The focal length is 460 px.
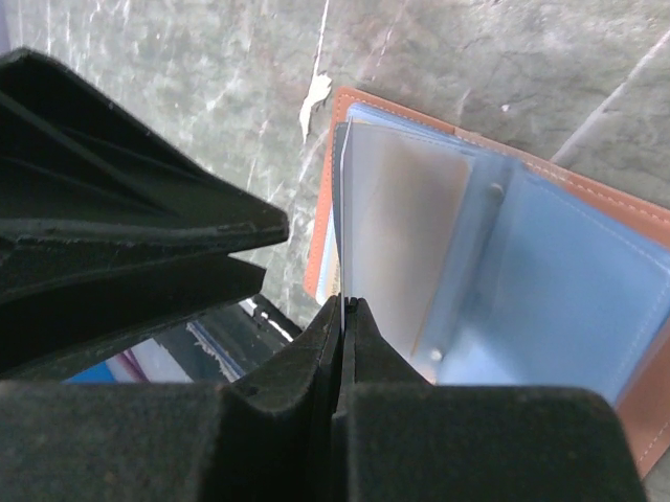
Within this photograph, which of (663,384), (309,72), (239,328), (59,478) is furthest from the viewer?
(239,328)

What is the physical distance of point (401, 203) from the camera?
0.477ft

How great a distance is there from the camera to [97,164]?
0.112 meters

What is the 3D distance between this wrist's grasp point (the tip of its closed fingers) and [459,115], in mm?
78

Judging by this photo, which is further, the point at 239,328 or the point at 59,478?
the point at 239,328

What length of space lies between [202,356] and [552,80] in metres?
0.302

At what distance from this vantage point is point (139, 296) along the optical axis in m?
0.134

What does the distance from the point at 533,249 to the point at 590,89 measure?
0.050 metres

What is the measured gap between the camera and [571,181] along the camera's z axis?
136 mm

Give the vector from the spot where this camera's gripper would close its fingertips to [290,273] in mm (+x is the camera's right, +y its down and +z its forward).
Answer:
(-28, -6, 104)

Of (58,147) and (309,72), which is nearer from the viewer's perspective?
(58,147)

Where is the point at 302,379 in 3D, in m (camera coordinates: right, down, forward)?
(-0.006, 0.022, 0.080)

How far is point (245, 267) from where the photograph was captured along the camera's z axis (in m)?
0.159

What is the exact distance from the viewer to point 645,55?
115 mm

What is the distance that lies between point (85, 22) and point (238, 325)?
10.90 inches

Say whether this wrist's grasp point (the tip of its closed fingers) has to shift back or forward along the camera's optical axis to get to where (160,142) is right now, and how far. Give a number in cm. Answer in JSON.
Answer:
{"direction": "back", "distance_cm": 1.9}

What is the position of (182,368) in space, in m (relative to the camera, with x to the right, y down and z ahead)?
(-0.124, 0.097, 0.382)

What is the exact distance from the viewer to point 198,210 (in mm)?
125

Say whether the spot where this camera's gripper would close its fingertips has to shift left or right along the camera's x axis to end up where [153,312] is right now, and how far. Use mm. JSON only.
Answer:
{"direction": "left", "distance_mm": 56}

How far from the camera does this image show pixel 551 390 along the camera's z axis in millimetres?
32

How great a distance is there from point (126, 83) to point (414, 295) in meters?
0.297

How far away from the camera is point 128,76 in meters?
0.341

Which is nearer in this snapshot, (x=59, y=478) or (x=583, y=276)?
(x=59, y=478)

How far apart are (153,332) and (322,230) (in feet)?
0.353

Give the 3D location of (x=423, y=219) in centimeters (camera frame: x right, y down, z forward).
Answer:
(2.9, -1.0, 14.6)

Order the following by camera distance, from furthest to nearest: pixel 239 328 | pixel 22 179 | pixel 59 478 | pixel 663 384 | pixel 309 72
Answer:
1. pixel 239 328
2. pixel 309 72
3. pixel 663 384
4. pixel 22 179
5. pixel 59 478
